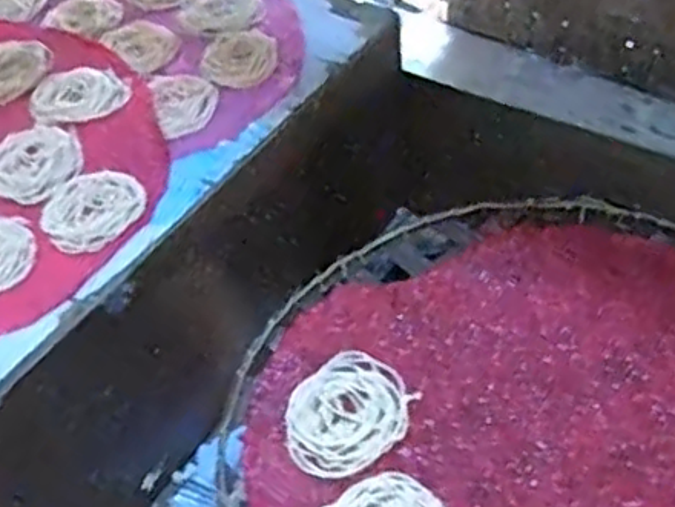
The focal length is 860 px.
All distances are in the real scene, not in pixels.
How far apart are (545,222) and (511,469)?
192 millimetres

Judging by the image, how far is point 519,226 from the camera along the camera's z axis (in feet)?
1.989

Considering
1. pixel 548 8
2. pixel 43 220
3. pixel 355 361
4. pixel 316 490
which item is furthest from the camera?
pixel 548 8

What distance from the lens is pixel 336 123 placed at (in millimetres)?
706

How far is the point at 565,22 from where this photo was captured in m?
0.898

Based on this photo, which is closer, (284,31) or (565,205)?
(565,205)

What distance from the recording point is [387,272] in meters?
0.591

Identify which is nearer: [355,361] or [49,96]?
[355,361]

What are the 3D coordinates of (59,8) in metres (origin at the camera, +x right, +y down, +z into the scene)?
(-0.249, -0.219, 0.767)

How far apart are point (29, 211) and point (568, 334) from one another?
0.374m

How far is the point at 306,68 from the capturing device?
2.275ft

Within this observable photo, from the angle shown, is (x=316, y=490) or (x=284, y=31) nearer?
(x=316, y=490)

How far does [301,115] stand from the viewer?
0.678 meters

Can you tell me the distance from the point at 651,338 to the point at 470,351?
0.114m

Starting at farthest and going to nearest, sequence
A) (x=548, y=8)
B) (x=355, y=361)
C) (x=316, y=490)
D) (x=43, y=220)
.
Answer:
(x=548, y=8) > (x=43, y=220) > (x=355, y=361) > (x=316, y=490)

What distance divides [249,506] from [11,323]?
0.191 metres

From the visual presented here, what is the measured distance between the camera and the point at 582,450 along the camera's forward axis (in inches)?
19.43

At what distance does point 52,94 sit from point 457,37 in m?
0.475

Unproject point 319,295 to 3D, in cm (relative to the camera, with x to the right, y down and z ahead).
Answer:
(-1.2, 2.8, 57.5)

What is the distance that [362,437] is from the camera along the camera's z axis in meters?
0.502

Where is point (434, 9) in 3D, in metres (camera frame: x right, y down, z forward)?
(0.114, -0.285, 1.003)

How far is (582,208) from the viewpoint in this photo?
61.1cm

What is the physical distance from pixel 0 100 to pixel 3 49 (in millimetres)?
62
